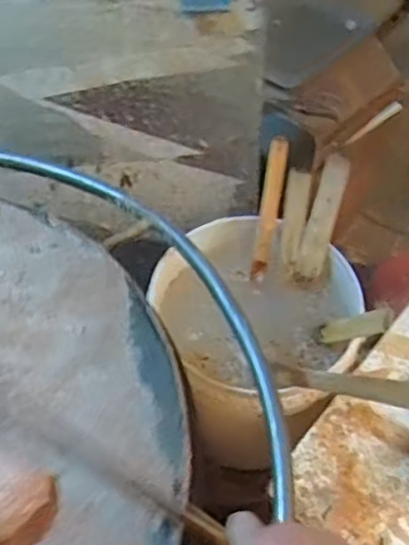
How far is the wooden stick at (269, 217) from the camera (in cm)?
90.2
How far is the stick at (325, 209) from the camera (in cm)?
87.5
